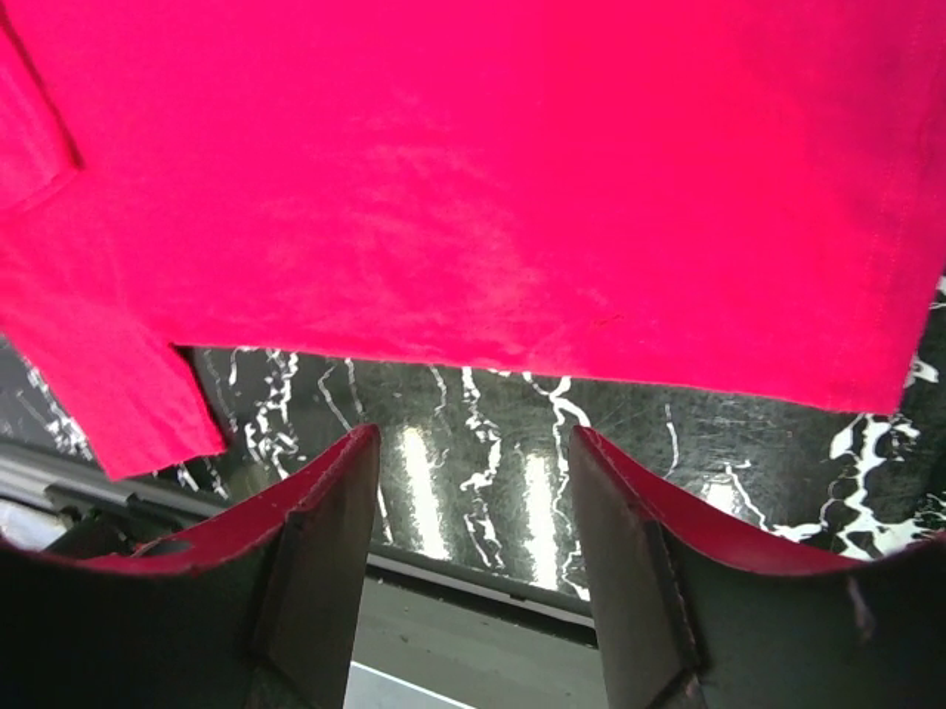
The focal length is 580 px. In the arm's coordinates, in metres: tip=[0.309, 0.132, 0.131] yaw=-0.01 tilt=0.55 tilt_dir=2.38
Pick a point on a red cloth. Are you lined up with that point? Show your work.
Red cloth: pixel (685, 192)
Going straight down, the gripper lands at: (592, 279)
Offset right in the picture ≈ 0.033 m
Offset up in the picture ≈ 0.039 m
Picture right, in the arm's axes = (cos(yaw), sin(yaw)) = (cos(-0.01), sin(-0.01)) = (1.000, -0.010)
Picture up, in the arm's axes = (-sin(yaw), cos(yaw)) = (0.010, 1.000)
Move = offset right · picture right + offset up · picture up = 0.033 · (1.000, -0.010) + 0.039 · (0.010, 1.000) = (0.033, 0.039) m
New position = tip + move = (0.309, 0.132) + (0.033, 0.039) = (0.342, 0.171) m
Distance to move = √(0.033² + 0.039²) = 0.051 m
Lined up (within 0.02 m)? 0.051 ≥ 0.02, so no
